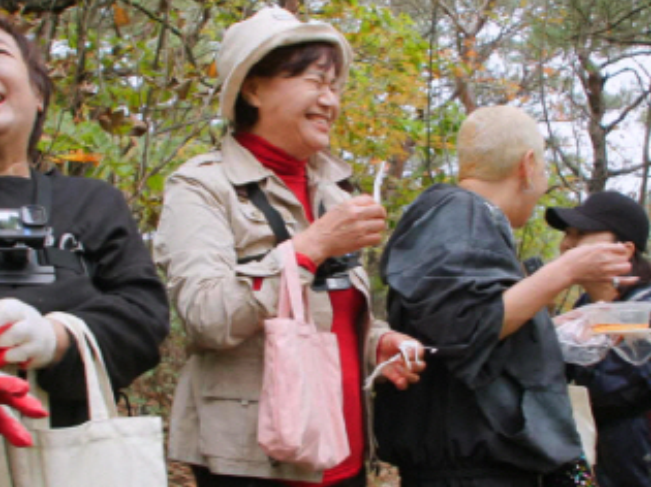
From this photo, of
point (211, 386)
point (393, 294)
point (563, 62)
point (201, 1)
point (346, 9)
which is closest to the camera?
point (211, 386)

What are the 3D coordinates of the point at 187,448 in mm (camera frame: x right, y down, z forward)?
(-333, 495, 2079)

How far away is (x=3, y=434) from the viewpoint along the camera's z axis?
138 centimetres

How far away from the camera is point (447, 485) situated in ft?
7.48

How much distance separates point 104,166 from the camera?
3.41 meters

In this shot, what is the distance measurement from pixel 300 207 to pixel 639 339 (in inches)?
45.6

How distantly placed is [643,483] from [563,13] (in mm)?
5966

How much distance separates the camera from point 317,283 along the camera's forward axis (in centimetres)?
222

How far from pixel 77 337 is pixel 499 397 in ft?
3.84

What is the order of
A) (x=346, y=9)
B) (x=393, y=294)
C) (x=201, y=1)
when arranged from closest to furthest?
(x=393, y=294)
(x=201, y=1)
(x=346, y=9)

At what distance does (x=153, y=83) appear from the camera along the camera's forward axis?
3.71 metres

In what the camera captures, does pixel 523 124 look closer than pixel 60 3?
Yes

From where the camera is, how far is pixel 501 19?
11.9 meters

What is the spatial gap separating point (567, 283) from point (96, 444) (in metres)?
1.35

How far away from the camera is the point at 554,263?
2.33 metres

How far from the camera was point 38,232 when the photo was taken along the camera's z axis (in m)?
1.76

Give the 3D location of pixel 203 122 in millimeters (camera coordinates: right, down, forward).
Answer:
(-544, -537, 3923)

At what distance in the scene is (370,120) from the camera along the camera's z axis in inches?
297

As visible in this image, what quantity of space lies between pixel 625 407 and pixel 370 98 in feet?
17.7

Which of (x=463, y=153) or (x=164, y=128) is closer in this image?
(x=463, y=153)

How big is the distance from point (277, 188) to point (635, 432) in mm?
1375

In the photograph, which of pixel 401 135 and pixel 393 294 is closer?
pixel 393 294

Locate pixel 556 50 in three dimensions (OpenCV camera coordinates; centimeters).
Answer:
(227, -189, 865)
